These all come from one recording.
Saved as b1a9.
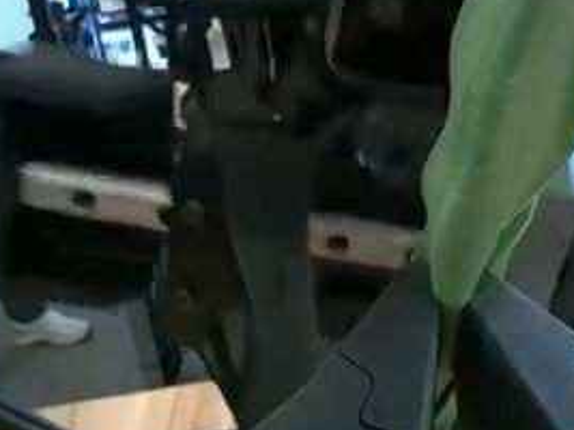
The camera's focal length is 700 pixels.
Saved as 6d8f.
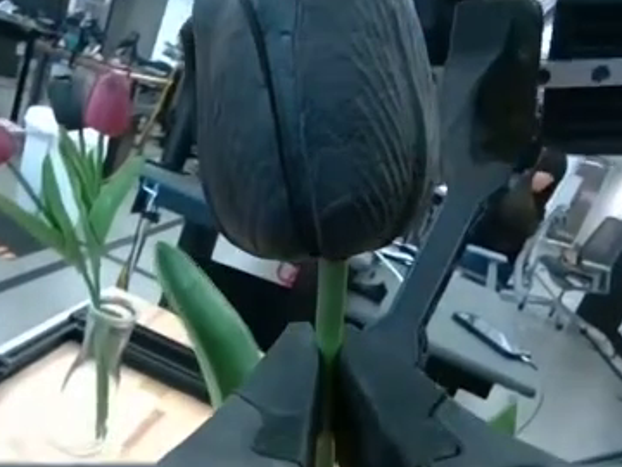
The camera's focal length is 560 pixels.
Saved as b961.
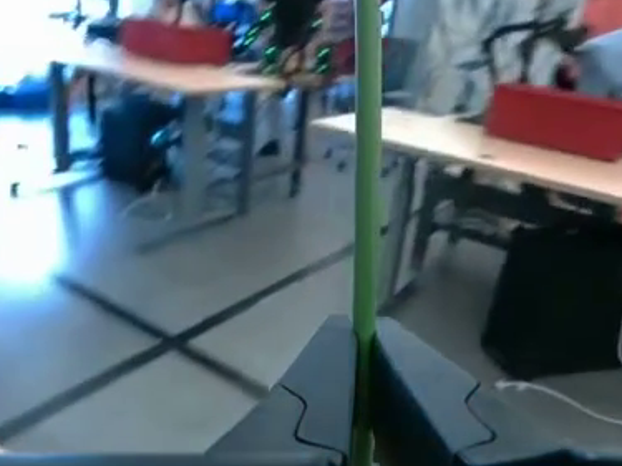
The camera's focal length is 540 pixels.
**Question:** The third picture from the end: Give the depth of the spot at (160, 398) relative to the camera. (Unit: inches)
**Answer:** 31.7 inches

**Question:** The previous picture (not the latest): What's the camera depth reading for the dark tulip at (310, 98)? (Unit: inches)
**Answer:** 3.2 inches

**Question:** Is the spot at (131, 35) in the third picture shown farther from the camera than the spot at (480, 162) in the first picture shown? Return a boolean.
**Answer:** True

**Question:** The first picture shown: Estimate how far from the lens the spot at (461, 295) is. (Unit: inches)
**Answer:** 3.6 inches

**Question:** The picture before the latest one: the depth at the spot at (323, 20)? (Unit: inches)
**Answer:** 3.3 inches

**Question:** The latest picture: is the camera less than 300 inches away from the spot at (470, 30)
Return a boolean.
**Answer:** True

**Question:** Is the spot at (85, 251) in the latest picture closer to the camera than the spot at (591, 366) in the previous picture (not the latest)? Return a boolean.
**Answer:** True

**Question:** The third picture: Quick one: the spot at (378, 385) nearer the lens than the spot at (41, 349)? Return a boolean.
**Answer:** True

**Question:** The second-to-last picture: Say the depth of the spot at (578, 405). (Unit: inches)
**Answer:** 141.0 inches

